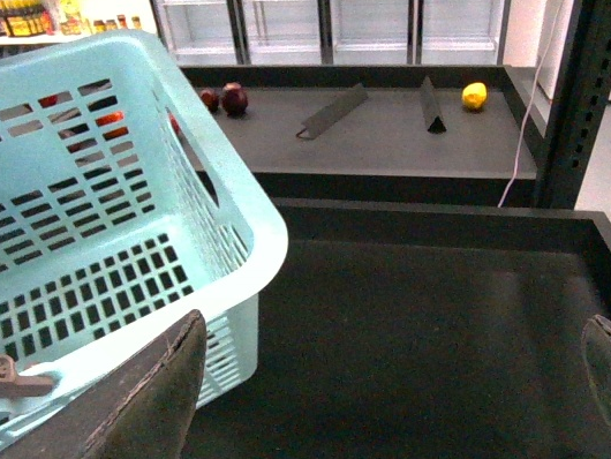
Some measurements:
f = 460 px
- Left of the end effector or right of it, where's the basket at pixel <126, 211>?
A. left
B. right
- A
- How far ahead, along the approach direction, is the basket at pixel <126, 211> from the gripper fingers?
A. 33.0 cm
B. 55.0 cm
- A
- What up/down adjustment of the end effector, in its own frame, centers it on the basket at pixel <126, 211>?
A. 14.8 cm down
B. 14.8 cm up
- A
